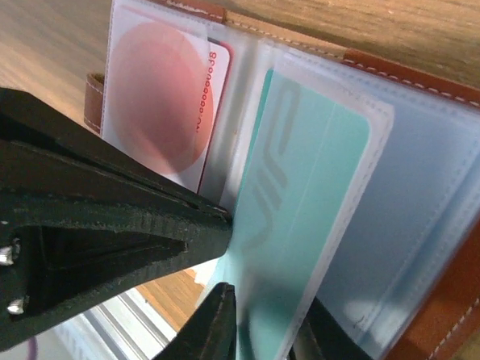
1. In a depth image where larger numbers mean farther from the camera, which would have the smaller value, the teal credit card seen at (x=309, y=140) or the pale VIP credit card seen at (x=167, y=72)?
the teal credit card
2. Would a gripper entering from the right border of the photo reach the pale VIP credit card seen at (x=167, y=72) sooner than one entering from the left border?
no
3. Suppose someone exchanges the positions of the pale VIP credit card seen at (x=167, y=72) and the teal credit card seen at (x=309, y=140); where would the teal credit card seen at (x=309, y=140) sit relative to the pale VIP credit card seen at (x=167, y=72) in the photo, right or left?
left
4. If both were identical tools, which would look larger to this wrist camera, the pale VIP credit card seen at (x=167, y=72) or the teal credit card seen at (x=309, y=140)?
the teal credit card
